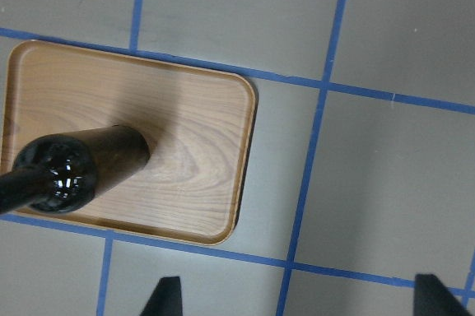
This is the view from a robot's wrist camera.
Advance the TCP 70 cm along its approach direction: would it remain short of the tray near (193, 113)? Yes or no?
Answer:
No.
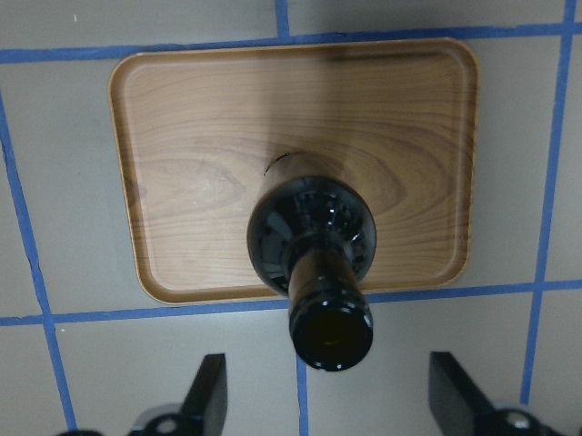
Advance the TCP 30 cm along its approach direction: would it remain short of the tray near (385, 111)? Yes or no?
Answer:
No.
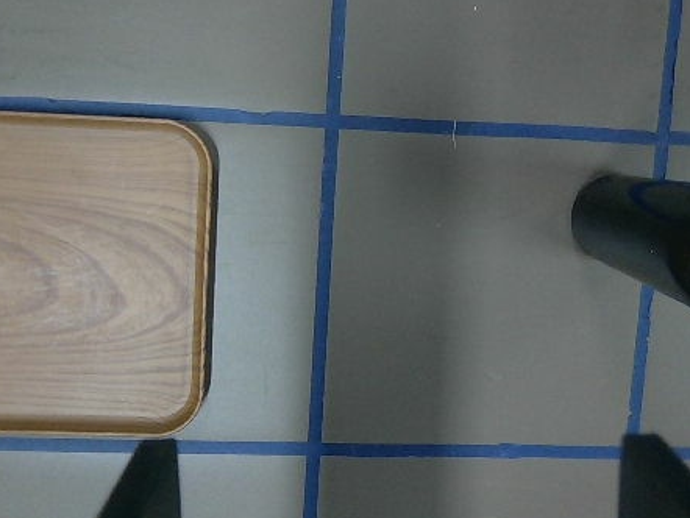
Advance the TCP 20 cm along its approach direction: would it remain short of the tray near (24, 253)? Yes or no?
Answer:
Yes.
